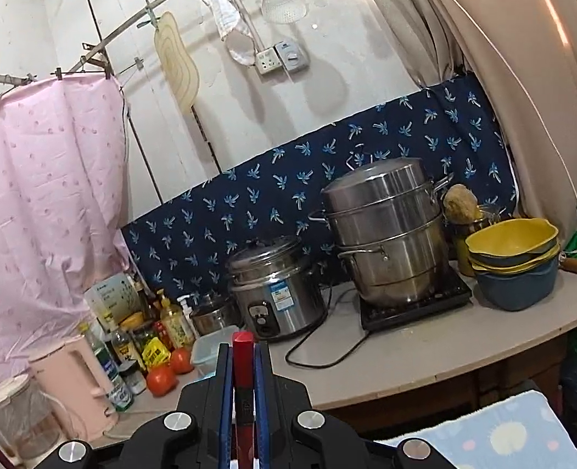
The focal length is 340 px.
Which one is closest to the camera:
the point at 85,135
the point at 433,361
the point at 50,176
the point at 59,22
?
the point at 433,361

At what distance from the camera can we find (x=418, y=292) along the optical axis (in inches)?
30.16

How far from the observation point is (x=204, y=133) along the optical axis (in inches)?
49.61

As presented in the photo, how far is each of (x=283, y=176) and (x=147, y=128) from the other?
634mm

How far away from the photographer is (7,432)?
0.46m

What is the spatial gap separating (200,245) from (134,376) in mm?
543

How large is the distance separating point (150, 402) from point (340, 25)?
1421 millimetres

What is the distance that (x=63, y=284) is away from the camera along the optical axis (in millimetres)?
953

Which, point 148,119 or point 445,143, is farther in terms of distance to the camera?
point 148,119

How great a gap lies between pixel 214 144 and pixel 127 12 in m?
0.82

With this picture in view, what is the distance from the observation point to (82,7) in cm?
121.2

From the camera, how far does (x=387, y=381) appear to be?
0.59 m

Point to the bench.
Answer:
[435, 357]

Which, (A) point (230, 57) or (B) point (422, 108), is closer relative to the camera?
(B) point (422, 108)

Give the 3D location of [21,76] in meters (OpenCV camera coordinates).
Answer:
(-1.092, -0.728, 1.002)

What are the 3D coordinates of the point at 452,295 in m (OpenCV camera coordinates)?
(0.396, 0.133, 0.738)

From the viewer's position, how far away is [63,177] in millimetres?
994

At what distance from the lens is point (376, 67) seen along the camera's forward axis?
1.12 metres
